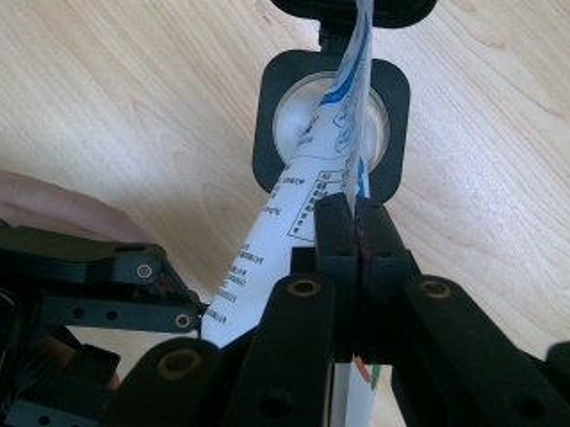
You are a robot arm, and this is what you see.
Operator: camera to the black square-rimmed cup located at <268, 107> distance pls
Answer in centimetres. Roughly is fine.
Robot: Around 19 cm.
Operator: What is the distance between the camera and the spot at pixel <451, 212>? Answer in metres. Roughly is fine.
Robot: Maybe 0.26 m.
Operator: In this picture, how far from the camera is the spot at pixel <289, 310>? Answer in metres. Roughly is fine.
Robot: Depth: 0.07 m.
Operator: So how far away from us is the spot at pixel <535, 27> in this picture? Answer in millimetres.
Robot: It's about 259 mm away.
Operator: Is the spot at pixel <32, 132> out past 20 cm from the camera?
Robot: yes
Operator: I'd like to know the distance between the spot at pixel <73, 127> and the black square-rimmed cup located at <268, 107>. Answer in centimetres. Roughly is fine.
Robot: Around 17 cm, point to point.
